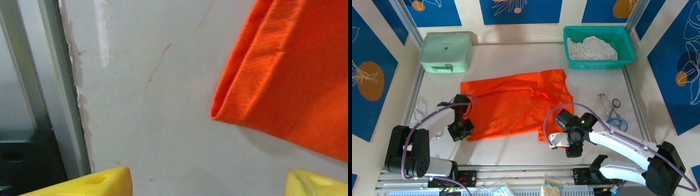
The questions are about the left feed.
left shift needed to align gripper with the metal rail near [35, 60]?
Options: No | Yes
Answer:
Yes
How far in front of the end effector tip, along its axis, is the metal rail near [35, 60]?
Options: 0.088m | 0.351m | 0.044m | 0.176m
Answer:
0.044m
